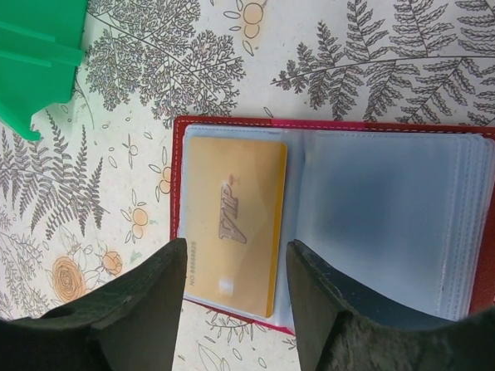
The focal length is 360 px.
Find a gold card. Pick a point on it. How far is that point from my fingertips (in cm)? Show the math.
Where the fingertips would meet: pixel (235, 247), depth ≈ 14.9 cm
Gold card: pixel (235, 168), depth ≈ 17.5 cm
Forward = object depth - fingertip depth = 17.5 - 14.9 = 2.6 cm
Right of the fingertips ≈ 0.0 cm
Down from the fingertips ≈ -3.5 cm
Distance = √(forward² + right² + down²) = √(2.6² + 0.0² + (-3.5)²) = 4.4 cm
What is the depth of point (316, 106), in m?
0.162
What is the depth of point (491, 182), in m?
0.123
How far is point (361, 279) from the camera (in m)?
0.150
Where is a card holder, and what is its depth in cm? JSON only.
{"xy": [313, 147], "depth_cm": 15.4}
